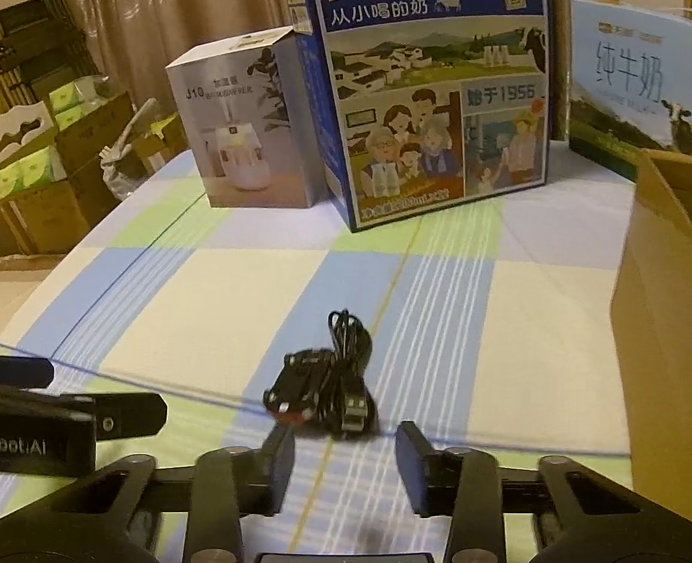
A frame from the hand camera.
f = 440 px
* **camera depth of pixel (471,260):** 35.8 centimetres
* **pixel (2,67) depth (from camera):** 115.7 centimetres
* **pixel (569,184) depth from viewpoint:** 43.6 centimetres
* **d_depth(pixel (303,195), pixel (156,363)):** 13.6 centimetres
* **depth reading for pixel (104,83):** 121.3 centimetres
